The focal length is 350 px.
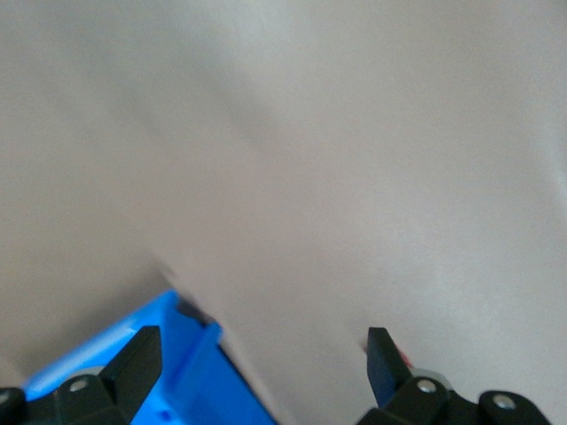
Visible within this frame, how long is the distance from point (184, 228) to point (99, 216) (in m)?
0.112

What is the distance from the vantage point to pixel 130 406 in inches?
4.83

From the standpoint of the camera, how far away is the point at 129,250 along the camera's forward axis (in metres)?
0.445

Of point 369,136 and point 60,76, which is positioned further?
point 60,76

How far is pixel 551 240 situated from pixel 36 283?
634 millimetres

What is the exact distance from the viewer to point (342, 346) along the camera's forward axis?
17.16 inches

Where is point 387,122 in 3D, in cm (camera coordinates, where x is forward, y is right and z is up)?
(38.2, 11.3, 9.8)

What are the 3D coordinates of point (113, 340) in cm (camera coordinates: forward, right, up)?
(39.2, -19.1, -14.4)

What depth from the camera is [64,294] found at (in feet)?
1.534

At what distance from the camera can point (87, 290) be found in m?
0.463

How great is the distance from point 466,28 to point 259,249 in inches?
12.84

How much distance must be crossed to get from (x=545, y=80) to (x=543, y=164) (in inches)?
3.35

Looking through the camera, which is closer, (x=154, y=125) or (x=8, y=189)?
(x=154, y=125)

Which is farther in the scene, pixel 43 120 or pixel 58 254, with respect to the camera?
pixel 58 254

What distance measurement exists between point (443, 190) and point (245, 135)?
0.756ft

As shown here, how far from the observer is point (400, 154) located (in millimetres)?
386

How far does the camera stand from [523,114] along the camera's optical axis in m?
0.362

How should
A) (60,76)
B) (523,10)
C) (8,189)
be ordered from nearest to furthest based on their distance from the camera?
(523,10), (60,76), (8,189)

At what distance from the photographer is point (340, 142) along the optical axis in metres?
0.392

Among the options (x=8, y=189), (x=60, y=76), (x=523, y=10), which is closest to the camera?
(x=523, y=10)

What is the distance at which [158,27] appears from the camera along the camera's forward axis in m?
0.393

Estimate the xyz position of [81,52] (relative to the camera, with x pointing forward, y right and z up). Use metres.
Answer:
(0.407, -0.234, 0.186)

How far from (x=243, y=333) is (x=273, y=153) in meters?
0.230
